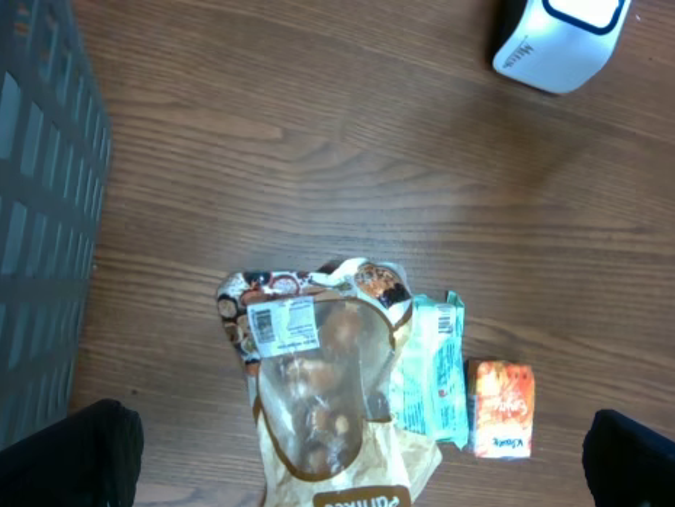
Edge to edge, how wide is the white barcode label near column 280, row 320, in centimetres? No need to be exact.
Approx. 5 centimetres.
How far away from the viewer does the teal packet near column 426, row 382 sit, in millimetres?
Approx. 374 millimetres.
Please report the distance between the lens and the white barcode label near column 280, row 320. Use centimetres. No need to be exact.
Approx. 34 centimetres.
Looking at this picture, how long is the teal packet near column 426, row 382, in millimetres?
Approx. 110 millimetres.
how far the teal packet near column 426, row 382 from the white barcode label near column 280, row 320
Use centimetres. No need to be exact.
Approx. 13 centimetres.
